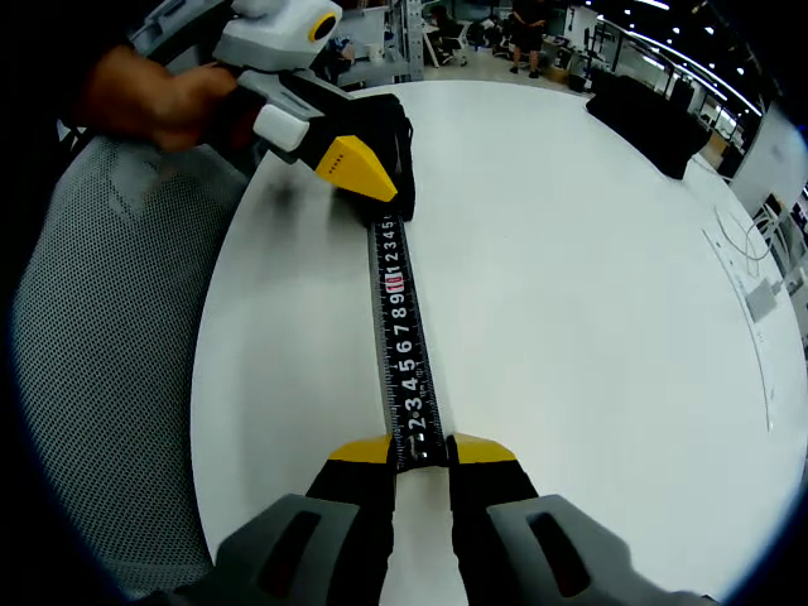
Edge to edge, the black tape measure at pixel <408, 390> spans 2.3 centimeters.
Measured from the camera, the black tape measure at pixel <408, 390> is 12.2 centimeters away.
